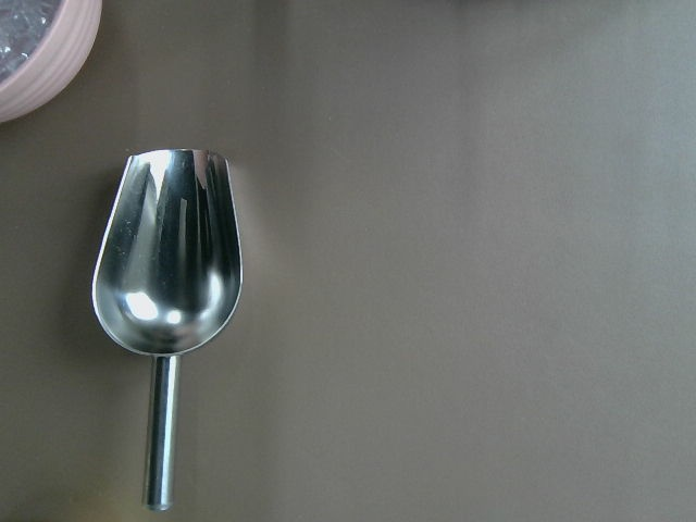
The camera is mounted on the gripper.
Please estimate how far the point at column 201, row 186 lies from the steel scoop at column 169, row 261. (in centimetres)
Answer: 5.8 cm
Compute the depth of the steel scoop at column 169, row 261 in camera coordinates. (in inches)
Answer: 13.8 in
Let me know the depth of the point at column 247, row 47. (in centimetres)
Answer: 37.6 cm
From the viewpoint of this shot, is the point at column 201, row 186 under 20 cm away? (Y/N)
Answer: N
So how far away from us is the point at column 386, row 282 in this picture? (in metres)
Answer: 0.374 m
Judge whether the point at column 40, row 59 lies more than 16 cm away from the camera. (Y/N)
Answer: Y
